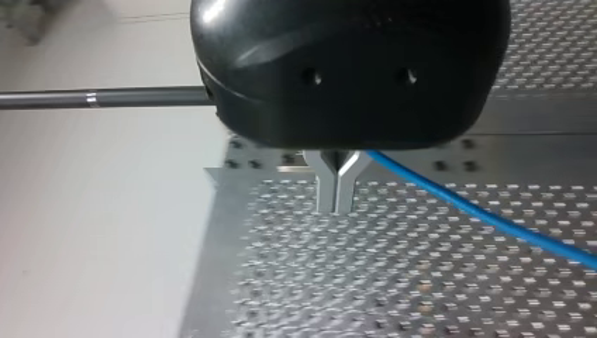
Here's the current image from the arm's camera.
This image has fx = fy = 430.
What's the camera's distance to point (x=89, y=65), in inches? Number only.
70.1
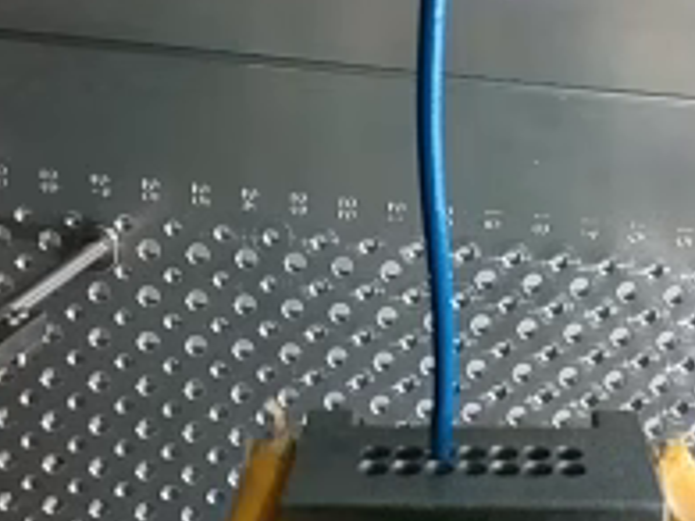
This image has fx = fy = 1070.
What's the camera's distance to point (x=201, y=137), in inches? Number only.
17.4
